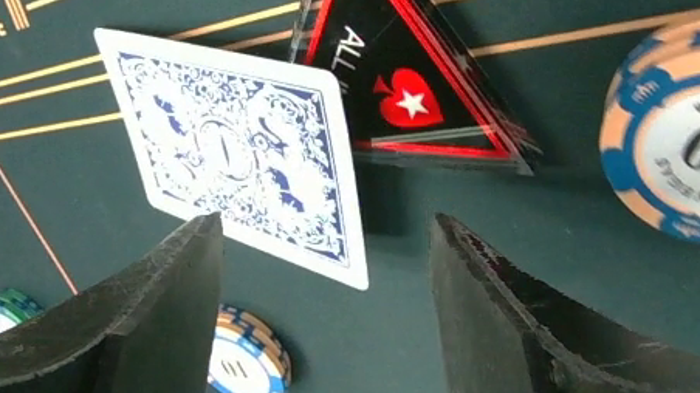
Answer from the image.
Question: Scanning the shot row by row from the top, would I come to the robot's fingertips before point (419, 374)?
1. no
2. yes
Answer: 2

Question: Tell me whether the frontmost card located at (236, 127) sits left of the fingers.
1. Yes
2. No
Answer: 1

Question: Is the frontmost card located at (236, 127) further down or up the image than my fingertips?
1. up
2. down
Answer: 1

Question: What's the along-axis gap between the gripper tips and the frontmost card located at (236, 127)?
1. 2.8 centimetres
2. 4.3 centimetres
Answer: 2

